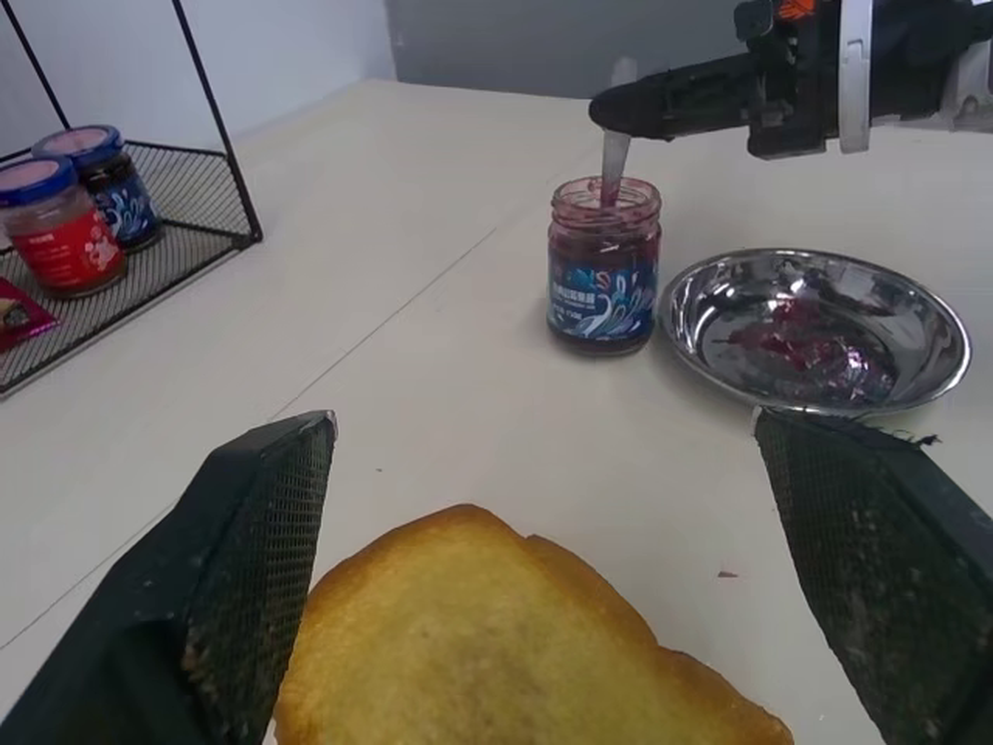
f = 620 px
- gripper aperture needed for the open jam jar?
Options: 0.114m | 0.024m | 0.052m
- 0.052m
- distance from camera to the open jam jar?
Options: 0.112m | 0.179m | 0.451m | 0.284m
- 0.284m
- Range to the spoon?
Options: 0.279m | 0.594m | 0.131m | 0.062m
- 0.279m
